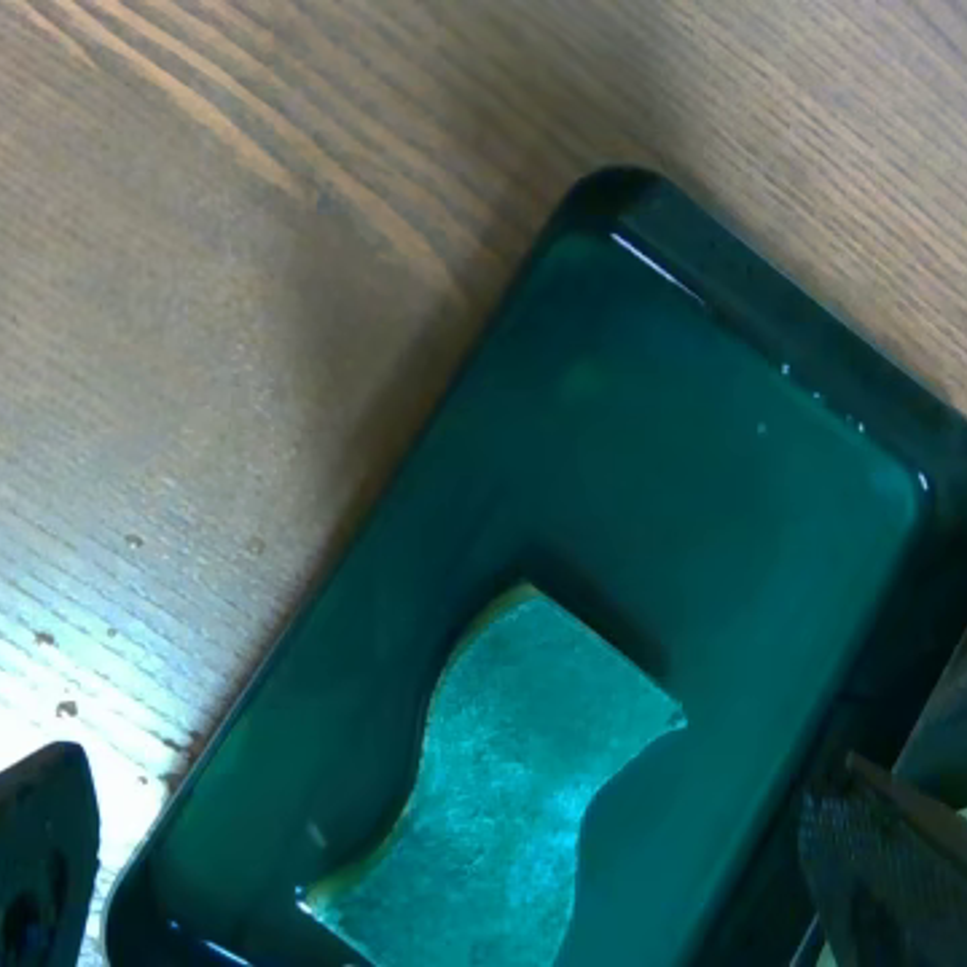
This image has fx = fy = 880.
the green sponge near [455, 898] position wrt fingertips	right by 0.1 cm, down by 14.4 cm, forward by 10.1 cm
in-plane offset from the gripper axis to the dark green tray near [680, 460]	right by 7.9 cm, down by 5.2 cm
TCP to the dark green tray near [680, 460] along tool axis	20.3 cm
